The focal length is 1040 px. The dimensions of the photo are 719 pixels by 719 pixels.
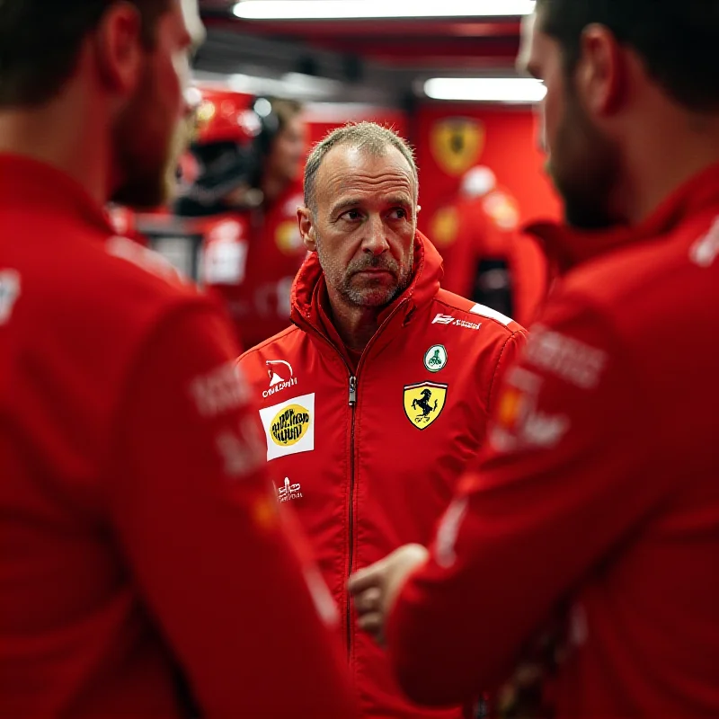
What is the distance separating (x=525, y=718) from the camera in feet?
4.27

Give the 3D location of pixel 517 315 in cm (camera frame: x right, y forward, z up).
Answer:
(143, 945, 40)

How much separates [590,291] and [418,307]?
124cm

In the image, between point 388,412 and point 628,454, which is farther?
point 388,412

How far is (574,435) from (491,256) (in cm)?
796

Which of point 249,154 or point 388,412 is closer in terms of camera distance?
point 388,412

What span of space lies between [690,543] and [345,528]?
1.15m

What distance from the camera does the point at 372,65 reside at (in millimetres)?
9648

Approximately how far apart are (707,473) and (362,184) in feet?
5.28

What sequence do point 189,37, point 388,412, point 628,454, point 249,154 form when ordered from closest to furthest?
point 628,454, point 189,37, point 388,412, point 249,154

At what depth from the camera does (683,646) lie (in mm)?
1151

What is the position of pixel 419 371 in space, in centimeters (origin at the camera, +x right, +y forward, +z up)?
(13, 234, -3)

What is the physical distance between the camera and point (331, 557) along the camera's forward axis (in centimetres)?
220

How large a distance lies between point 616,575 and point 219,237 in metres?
4.88

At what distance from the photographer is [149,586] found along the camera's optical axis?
1.13 m

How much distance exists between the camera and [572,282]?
3.94 feet

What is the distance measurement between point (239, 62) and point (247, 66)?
0.29 ft

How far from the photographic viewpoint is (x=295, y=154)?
5.60 m

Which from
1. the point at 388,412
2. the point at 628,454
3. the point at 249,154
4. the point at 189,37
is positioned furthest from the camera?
the point at 249,154

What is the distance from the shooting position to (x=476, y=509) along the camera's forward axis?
122 cm

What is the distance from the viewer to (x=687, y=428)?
3.64 ft

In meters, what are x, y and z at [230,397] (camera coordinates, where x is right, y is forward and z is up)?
(-0.15, 1.17, -0.04)

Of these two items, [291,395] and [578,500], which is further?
[291,395]
